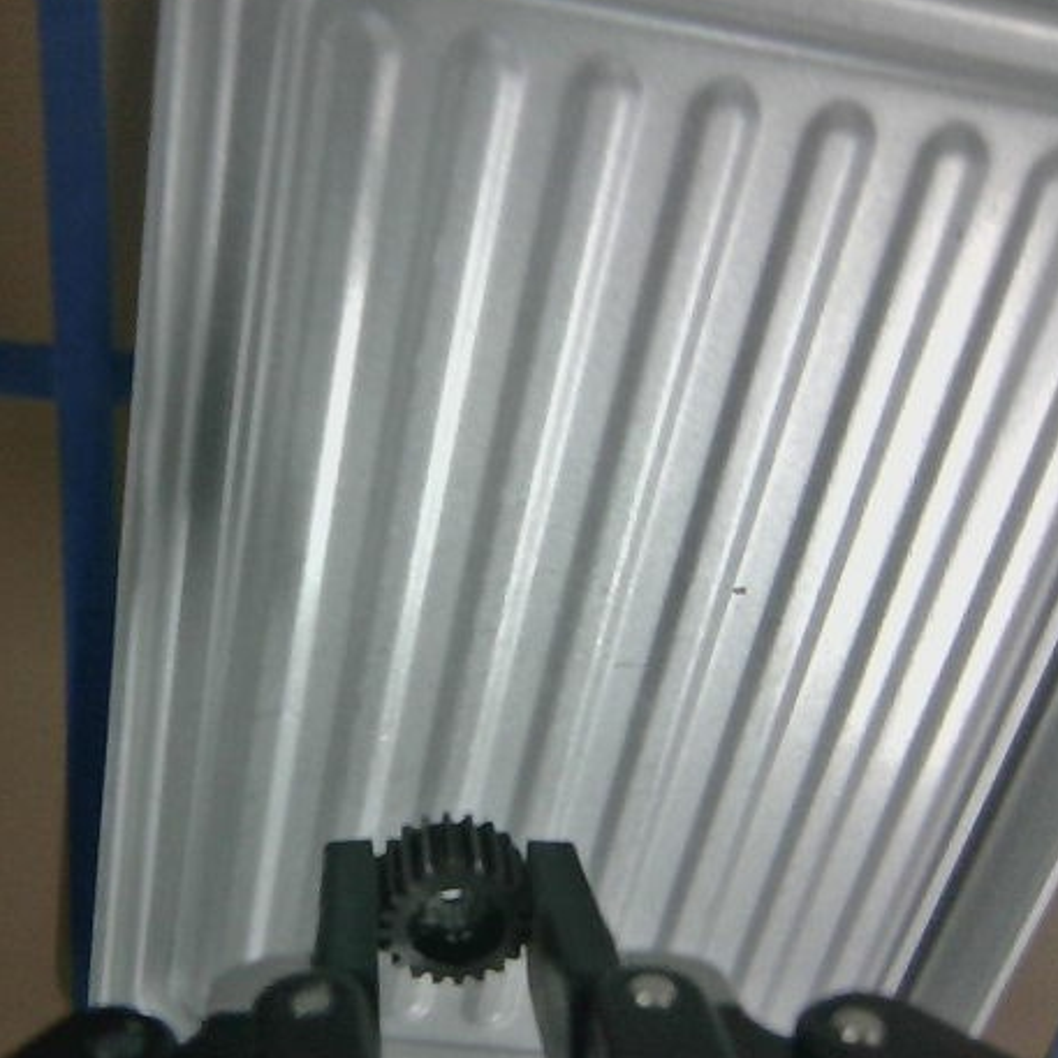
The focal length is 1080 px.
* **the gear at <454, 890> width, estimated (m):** 0.019
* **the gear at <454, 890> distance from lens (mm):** 145
